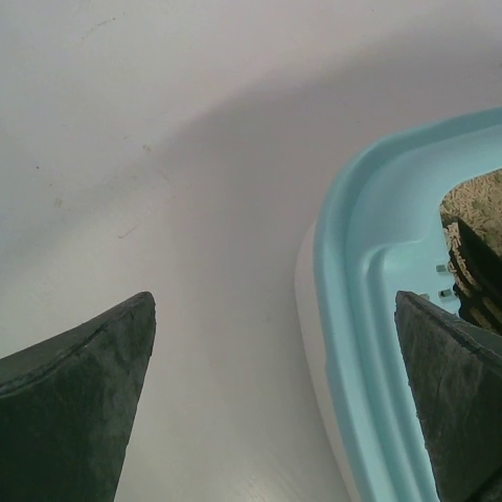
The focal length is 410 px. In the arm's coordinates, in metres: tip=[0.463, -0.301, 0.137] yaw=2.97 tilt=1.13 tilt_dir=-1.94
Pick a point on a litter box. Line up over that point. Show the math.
Litter box: at (373, 245)
Where the gripper would land: (203, 318)
Offset right in the image ≈ 0.057 m
Offset up in the image ≈ 0.030 m
Image right, in the arm's axes = (cos(yaw), sin(yaw)) = (cos(2.97), sin(2.97)) = (-0.985, 0.171)
Image up, in the arm's axes = (-sin(yaw), cos(yaw)) = (-0.171, -0.985)
Move = offset right · image right + offset up · image up = 0.057 · (-0.985, 0.171) + 0.030 · (-0.171, -0.985) = (-0.061, -0.020) m
Goal = tip + move = (0.463, -0.301) + (-0.061, -0.020) = (0.402, -0.321) m
Distance to move = √((-0.061)² + (-0.020)²) = 0.064 m
Lined up before the move (within 0.02 m)? 0.064 ≥ 0.02, so no
